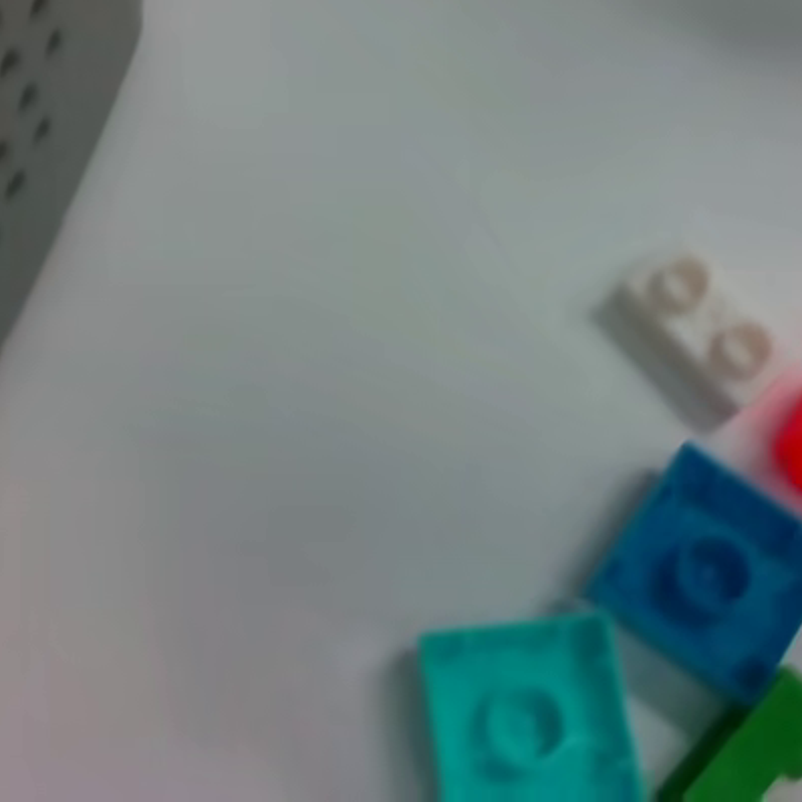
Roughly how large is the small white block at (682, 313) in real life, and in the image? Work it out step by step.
True span ≈ 3.1 cm
Opposite edges: (638, 266), (758, 396)
Span in the image = sqrt((758 - 638)^2 + (396 - 266)^2) = 177 px
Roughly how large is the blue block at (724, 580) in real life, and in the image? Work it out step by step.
True span ≈ 3.1 cm
Opposite edges: (633, 518), (796, 629)
Span in the image = sqrt((796 - 633)^2 + (629 - 518)^2) = 197 px
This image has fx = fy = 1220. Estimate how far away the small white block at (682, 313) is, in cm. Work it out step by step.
Distance = focal length * true span / span in the image = 1220 * 3.1 / 177 = 21.4 cm
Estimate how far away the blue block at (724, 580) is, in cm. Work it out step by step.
Distance = focal length * true span / span in the image = 1220 * 3.1 / 197 = 19.2 cm
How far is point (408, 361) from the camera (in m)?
0.22
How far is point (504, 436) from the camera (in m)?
0.22
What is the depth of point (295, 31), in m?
0.24
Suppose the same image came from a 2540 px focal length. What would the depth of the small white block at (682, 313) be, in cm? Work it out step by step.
Distance = focal length * true span / span in the image = 2540 * 3.1 / 177 = 44.5 cm
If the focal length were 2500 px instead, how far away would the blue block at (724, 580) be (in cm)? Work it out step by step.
Distance = focal length * true span / span in the image = 2500 * 3.1 / 197 = 39.3 cm
